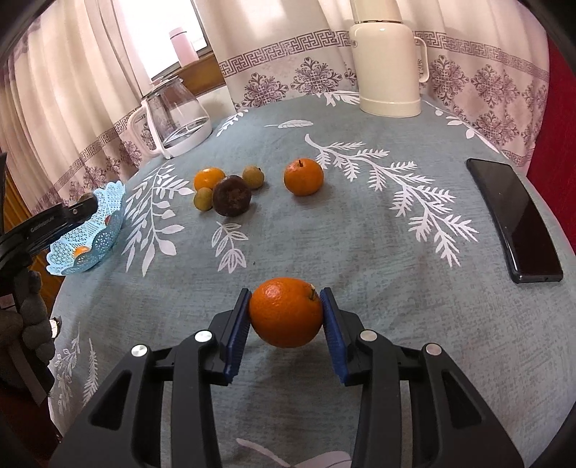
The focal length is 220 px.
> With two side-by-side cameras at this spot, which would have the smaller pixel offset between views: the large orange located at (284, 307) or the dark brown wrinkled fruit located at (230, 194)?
The dark brown wrinkled fruit.
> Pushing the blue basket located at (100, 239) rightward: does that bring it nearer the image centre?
Yes.
